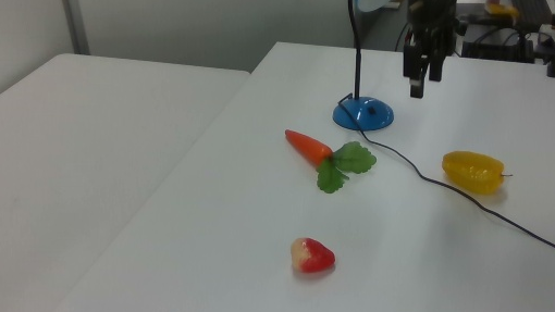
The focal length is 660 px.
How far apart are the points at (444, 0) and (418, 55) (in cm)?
8.9
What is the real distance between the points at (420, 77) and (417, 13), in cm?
9.9
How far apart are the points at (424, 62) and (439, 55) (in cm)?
7.6
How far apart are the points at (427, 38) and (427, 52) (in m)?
0.028
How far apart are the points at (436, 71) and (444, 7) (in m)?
0.147
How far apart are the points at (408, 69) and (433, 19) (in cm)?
8.5
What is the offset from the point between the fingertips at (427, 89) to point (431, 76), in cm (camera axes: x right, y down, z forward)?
1.2, -2.7, 2.1
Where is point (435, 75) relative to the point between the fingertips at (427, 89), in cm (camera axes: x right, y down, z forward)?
1.9, -2.8, 1.5
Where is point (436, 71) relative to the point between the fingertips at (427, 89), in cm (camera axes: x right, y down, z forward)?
1.9, -3.4, 0.9
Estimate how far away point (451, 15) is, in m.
1.036
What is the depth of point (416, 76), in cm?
106.2
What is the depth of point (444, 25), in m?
1.037
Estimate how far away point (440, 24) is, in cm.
103.4
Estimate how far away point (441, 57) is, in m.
1.127
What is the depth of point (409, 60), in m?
1.051
